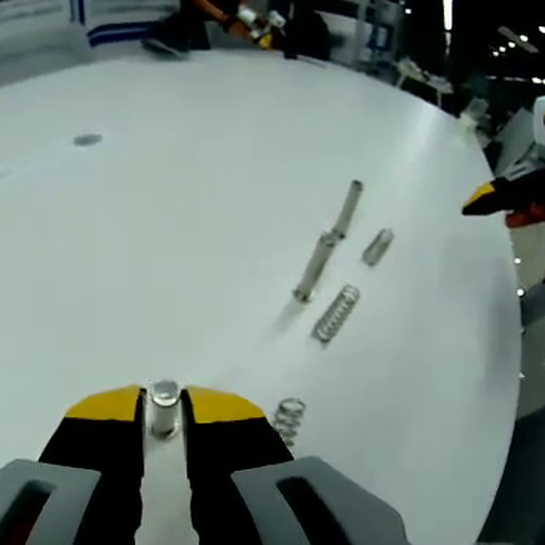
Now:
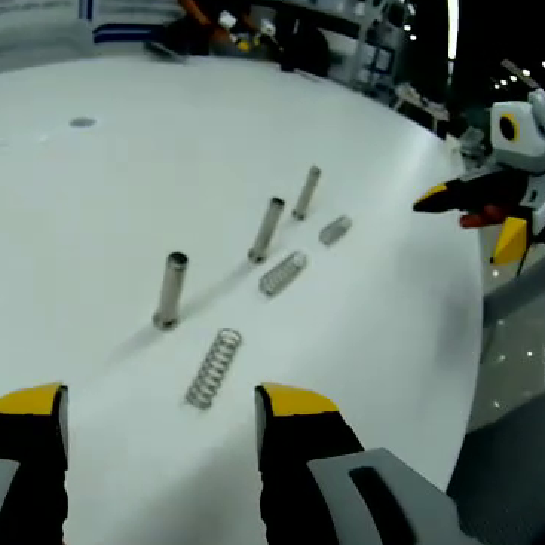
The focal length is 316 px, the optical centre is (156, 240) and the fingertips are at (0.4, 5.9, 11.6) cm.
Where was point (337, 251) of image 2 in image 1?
[382, 270]
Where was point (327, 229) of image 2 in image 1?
[371, 248]
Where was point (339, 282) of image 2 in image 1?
[390, 311]
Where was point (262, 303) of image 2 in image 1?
[317, 353]
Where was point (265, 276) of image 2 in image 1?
[319, 322]
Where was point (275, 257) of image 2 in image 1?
[322, 292]
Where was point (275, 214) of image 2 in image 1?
[326, 251]
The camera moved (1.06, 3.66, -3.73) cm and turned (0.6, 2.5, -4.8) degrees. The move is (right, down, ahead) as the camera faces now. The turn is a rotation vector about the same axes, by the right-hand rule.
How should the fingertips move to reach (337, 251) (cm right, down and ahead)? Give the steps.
Same point in image 1: (382, 270)
Lens distortion: too large to triangulate
Depth by eye ~ 27.5 cm
Right of the camera ~ 17.9 cm
Down from the camera ~ 1.1 cm
From the fingertips = (right, down, depth) - fingertips = (17.9, 1.1, 27.5) - (0.4, 5.9, 11.6) = (17.5, -4.8, 15.9) cm
Between the fingers? no
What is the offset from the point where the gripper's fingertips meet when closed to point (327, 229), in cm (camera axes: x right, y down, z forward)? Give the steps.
Same point in image 1: (371, 248)
Lens distortion: too large to triangulate
Depth by eye ~ 28.5 cm
Right of the camera ~ 17.2 cm
Down from the camera ~ -1.1 cm
From the fingertips = (right, down, depth) - fingertips = (17.2, -1.1, 28.5) - (0.4, 5.9, 11.6) = (16.8, -7.0, 16.9) cm
Between the fingers? no
